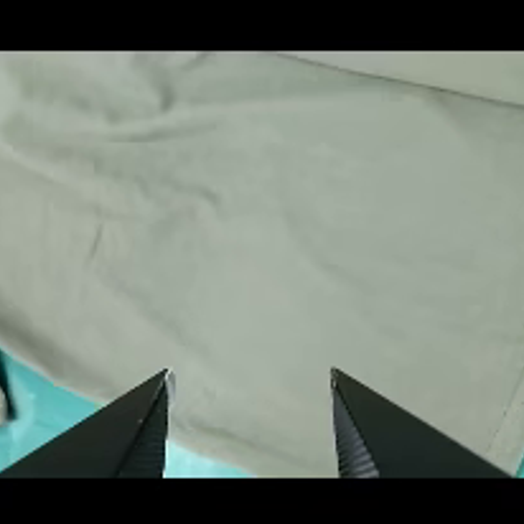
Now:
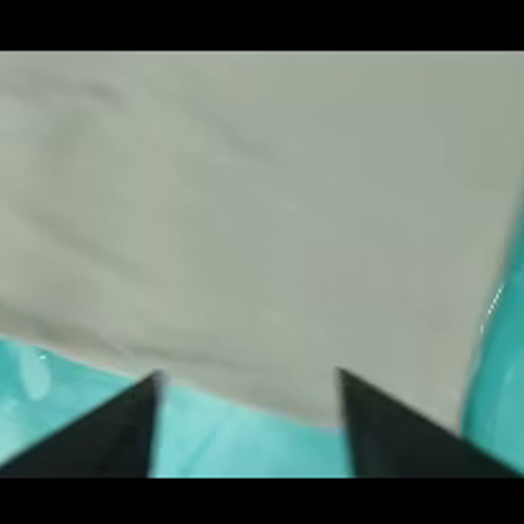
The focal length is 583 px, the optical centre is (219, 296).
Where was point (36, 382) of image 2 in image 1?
hidden
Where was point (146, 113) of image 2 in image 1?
[260, 230]
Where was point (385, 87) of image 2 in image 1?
[470, 263]
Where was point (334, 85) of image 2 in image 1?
[428, 250]
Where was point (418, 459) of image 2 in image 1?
on the gripper
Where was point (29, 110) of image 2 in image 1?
[154, 201]
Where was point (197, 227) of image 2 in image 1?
[281, 334]
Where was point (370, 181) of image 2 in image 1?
[442, 333]
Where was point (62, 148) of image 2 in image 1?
[175, 239]
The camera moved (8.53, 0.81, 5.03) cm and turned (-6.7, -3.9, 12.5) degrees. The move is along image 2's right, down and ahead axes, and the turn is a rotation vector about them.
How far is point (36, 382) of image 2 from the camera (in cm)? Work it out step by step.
In image 1: hidden, so can't triangulate
Estimated depth ≈ 45.1 cm
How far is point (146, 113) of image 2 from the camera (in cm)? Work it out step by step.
In image 1: (260, 230)
Lens distortion: small
Corrected for the turn = (260, 230) rotated by (6.7, 3.9, -12.5) degrees = (278, 148)
Parallax in x = 278 - 146 = 132 px
Pixels from centre = 278 - 219 = 59 px
Depth = (focal length * move right - pixels from centre * move ahead) / parallax = (583 * 8.53 - 59 * 5.03) / 132 = (4972.99 - 296.77) / 132 = 4676.22 / 132 = 35.4 cm
